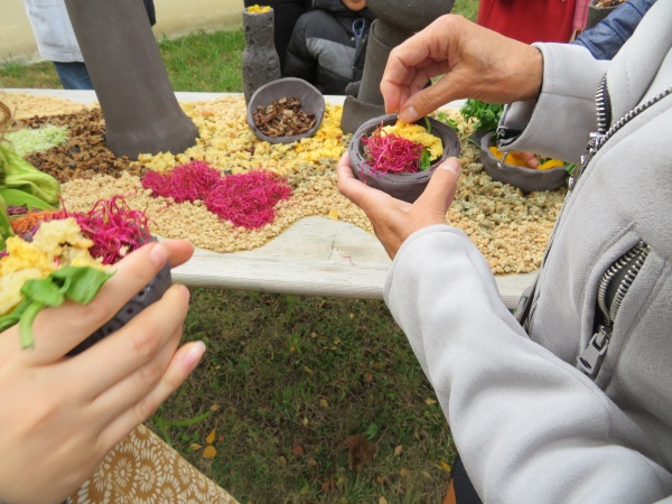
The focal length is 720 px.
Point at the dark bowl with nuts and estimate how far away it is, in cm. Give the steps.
Position in the image: (286, 110)
Edges: (248, 120), (324, 101)
Apparent span = sqrt((324 - 248)^2 + (120 - 101)^2) = 78 px
Real span ≈ 14.5 cm
Depth = focal length * real span / apparent span = 720 * 14.5 / 78 = 133.8 cm
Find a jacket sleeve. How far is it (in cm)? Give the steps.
Position in the image: (557, 105)
Edges: (531, 150), (587, 50)
Apparent span = sqrt((587 - 531)^2 + (150 - 50)^2) = 115 px
Real span ≈ 11.8 cm
Depth = focal length * real span / apparent span = 720 * 11.8 / 115 = 73.9 cm
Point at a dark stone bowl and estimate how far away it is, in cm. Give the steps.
Position in the image: (130, 308)
Edges: (70, 355), (169, 273)
Apparent span = sqrt((169 - 70)^2 + (355 - 273)^2) = 129 px
Real span ≈ 10.4 cm
Depth = focal length * real span / apparent span = 720 * 10.4 / 129 = 58.0 cm
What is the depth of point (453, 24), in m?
0.785
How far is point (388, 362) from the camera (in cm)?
119.1
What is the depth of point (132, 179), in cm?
119.1
